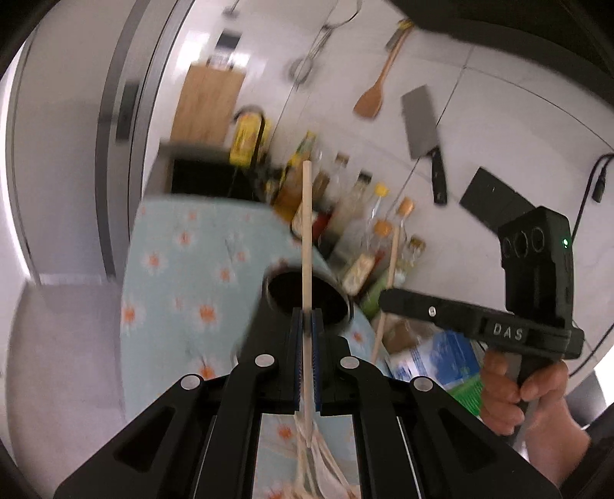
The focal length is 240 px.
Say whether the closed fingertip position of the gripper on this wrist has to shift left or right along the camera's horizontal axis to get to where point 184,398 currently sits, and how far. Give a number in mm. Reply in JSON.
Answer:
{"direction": "left", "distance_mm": 38}

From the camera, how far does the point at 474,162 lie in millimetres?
345

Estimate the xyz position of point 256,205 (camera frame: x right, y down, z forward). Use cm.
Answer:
(-16.5, -16.1, 72.7)

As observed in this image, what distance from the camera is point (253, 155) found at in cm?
93.1

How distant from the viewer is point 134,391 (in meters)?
0.205

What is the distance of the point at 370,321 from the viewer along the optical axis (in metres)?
0.491

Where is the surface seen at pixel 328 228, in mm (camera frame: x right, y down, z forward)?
(51, -73, 606)

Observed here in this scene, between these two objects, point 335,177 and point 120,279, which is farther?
point 120,279

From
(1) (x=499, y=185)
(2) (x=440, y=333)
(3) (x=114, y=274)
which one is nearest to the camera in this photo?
(1) (x=499, y=185)

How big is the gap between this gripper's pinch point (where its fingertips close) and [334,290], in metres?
0.155

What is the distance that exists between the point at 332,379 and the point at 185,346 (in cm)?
30.5

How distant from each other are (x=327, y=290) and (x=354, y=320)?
0.230 m

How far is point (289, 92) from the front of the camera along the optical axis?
3.016 feet

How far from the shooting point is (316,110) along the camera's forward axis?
76.0cm

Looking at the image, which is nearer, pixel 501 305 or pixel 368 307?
pixel 501 305

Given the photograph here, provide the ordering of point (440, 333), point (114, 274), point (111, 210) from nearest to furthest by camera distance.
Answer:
point (440, 333) < point (111, 210) < point (114, 274)

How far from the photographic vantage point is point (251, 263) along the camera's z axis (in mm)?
503

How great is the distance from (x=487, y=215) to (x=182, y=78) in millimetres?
1118

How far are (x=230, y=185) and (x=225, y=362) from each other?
2.966ft

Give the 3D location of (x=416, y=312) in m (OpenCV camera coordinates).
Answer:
(0.074, 0.038, 0.149)

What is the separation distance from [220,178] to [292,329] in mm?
1041

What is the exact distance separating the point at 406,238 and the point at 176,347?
456mm

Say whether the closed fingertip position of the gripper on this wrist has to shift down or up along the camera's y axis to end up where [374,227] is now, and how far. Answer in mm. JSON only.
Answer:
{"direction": "up", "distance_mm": 90}

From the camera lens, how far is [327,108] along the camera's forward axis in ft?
2.319

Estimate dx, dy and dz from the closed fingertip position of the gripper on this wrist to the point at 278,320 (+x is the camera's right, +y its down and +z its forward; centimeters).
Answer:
(-2.7, 2.5, 8.4)

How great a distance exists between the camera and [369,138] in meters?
0.564

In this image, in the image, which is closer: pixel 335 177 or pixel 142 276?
pixel 142 276
